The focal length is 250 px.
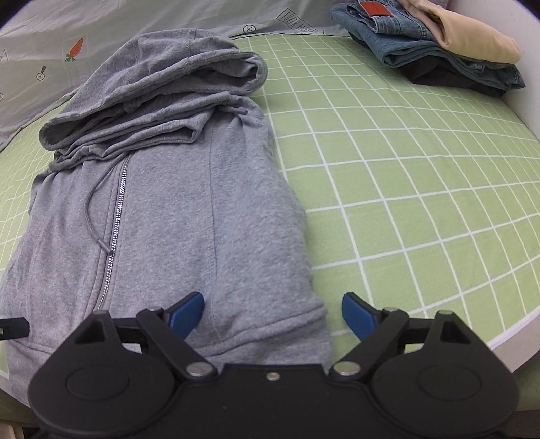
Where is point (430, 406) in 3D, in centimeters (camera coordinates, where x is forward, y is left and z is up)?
(3.7, -3.4, -3.7)

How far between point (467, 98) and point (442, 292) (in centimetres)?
38.2

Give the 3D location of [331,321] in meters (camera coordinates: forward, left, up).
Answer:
(0.152, -0.036, -0.056)

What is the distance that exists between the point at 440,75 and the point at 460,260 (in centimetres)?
34.2

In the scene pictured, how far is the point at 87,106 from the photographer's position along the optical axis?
0.240 meters

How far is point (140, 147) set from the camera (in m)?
0.238

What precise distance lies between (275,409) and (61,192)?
321 mm

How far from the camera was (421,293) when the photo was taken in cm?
15.6

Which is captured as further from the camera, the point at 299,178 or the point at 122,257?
the point at 299,178

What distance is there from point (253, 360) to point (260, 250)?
6.4cm

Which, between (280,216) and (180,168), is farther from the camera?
(180,168)

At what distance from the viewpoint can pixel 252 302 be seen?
132 millimetres

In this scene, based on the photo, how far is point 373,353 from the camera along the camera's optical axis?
0.062 meters

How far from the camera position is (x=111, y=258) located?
0.577 ft

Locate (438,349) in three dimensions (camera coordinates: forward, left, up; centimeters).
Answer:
(5.6, -4.7, -3.3)

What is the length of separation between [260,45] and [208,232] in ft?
1.456

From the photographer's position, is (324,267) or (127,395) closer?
(127,395)

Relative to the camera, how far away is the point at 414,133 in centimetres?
24.0

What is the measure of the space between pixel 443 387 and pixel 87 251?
253 millimetres

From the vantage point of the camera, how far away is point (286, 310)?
4.95 inches

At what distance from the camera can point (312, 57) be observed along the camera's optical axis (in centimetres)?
35.5

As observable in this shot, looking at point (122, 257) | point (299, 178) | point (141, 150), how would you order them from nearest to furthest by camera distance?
point (122, 257), point (299, 178), point (141, 150)

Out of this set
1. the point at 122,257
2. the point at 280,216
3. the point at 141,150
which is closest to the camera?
the point at 280,216
